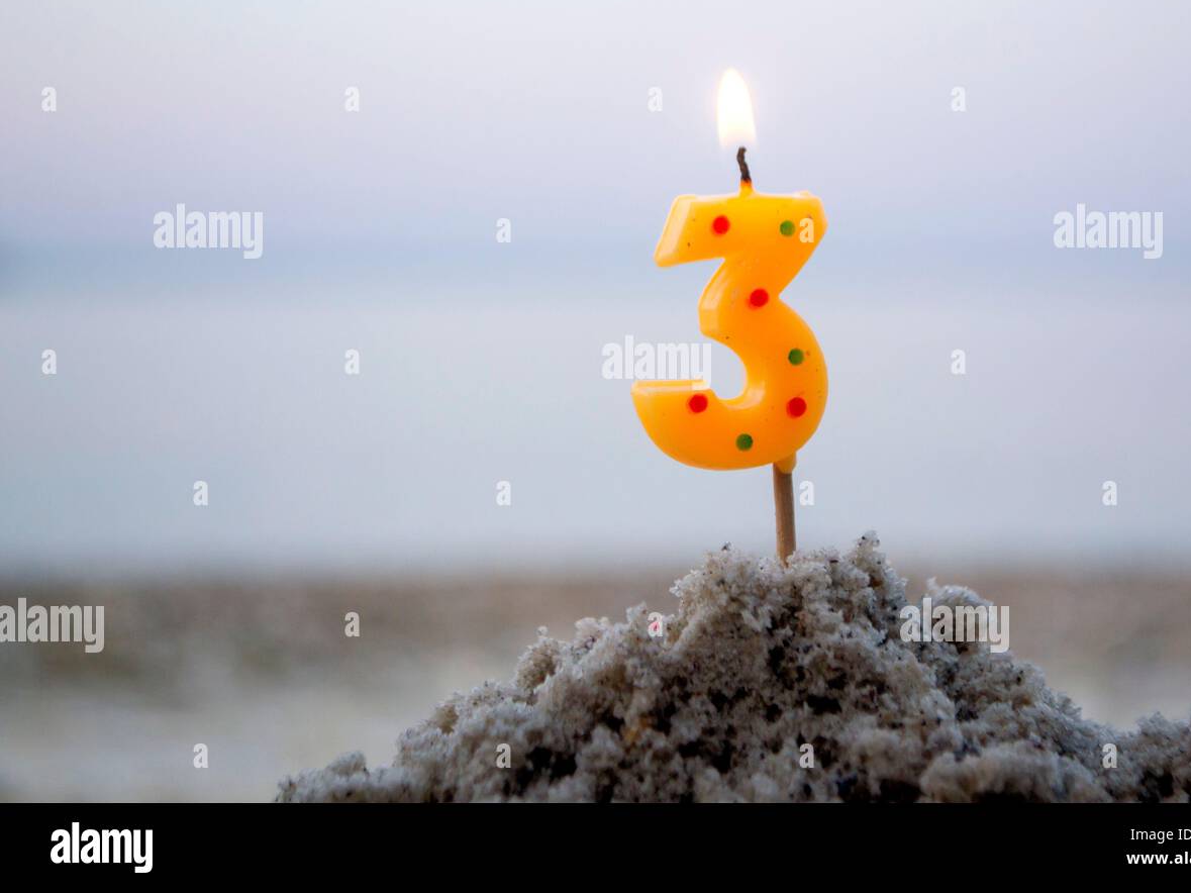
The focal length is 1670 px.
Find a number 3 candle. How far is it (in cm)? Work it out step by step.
Pixel: (743, 327)
Edge pixels: (731, 71), (783, 560)
Size in pixels = sqrt((783 - 731)^2 + (560 - 71)^2) = 492 px
Physical size: about 7.5 cm
Depth = focal length * physical size / size in pixels = 1670 * 7.5 / 492 = 25.5 cm
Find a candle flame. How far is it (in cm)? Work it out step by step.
Pixel: (734, 111)
Edge pixels: (730, 68), (736, 146)
Size in pixels = sqrt((736 - 730)^2 + (146 - 68)^2) = 78 px
Physical size: about 1.2 cm
Depth = focal length * physical size / size in pixels = 1670 * 1.2 / 78 = 25.7 cm
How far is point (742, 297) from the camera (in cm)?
25.3
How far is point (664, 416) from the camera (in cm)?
25.2
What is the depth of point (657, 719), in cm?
23.3
